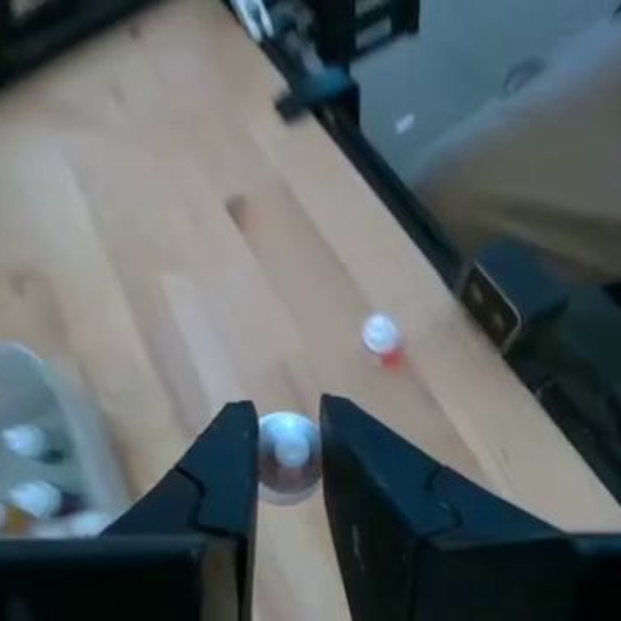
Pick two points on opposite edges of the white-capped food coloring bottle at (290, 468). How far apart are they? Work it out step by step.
Physical size ≈ 1.7 cm
Opposite edges: (288, 411), (292, 504)
Size in the image = √((292 - 288)² + (504 - 411)²) = 93 px
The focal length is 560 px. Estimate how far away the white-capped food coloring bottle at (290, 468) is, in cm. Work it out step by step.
Depth = focal length · physical size / size in the image = 560 · 1.7 / 93 = 10.2 cm
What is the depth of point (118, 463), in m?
0.339
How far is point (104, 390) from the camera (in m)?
0.363
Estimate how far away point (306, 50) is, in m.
0.450
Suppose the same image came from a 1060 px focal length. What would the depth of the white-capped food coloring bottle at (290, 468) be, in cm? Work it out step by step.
Depth = focal length · physical size / size in the image = 1060 · 1.7 / 93 = 19.4 cm
